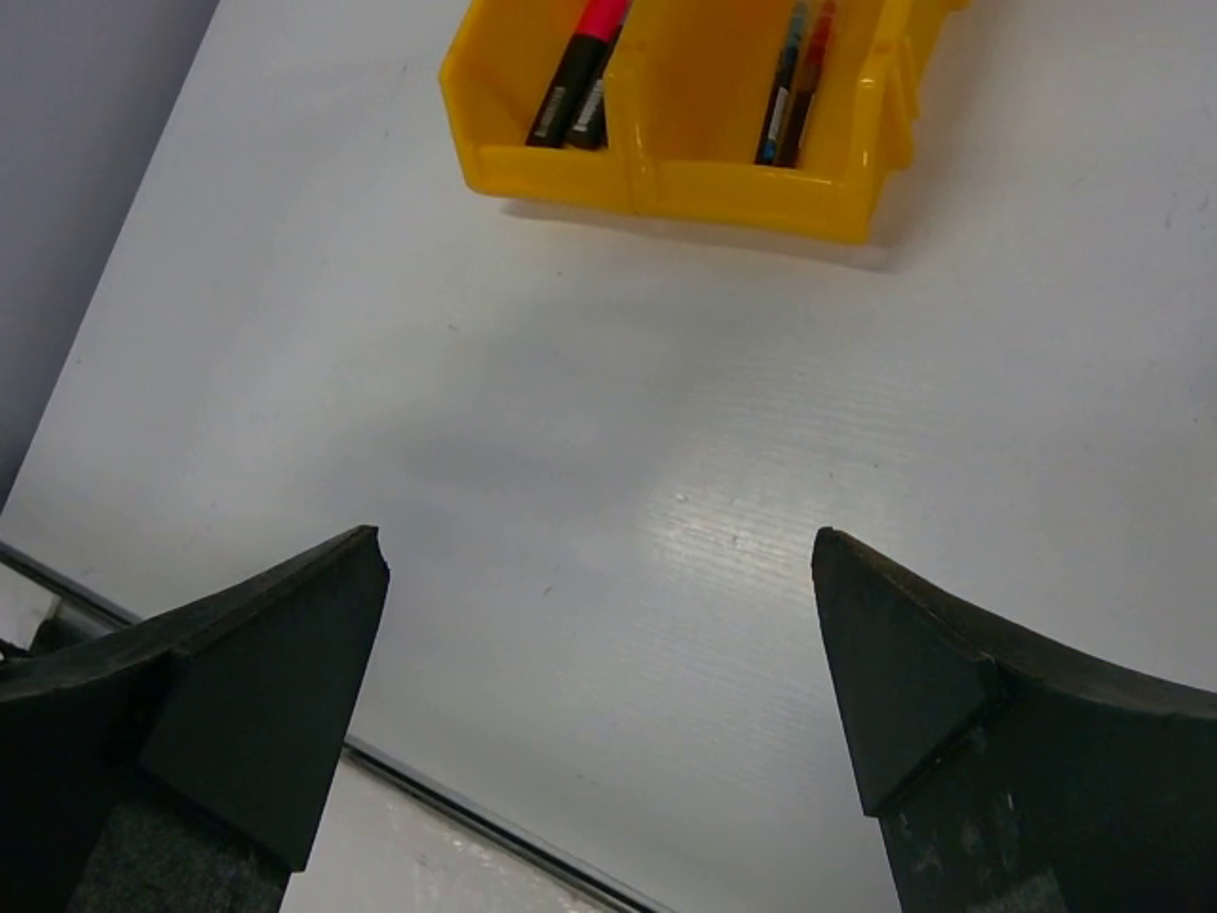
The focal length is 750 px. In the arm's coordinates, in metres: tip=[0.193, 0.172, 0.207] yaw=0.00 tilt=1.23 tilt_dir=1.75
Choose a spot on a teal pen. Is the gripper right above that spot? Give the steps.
Teal pen: at (788, 61)
Going straight down, the gripper lands at: (828, 625)
Offset right in the picture ≈ 0.007 m, after correcting for the viewing angle (in raw pixels, the point is left of the landing spot)
Offset up in the picture ≈ 0.286 m
Picture right, in the arm's axes = (cos(yaw), sin(yaw)) = (cos(0.00), sin(0.00)) = (1.000, 0.000)
Picture up, in the arm's axes = (-sin(yaw), cos(yaw)) = (0.000, 1.000)
Move = offset right × picture right + offset up × picture up = 0.007 × (1.000, 0.000) + 0.286 × (0.000, 1.000) = (0.007, 0.286) m
New position = tip + move = (0.193, 0.172) + (0.007, 0.286) = (0.200, 0.458) m
Length of the move = √(0.007² + 0.286²) = 0.286 m
Lined up (within 0.02 m)? 0.286 ≥ 0.02, so no
